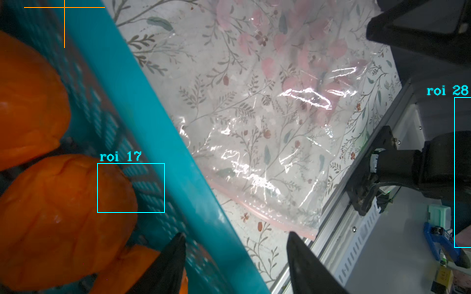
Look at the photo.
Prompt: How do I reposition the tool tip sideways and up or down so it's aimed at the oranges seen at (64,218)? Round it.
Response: 9 centimetres to the left / 1 centimetre up.

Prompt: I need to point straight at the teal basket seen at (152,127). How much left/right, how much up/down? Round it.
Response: 3 centimetres to the left / 6 centimetres up.

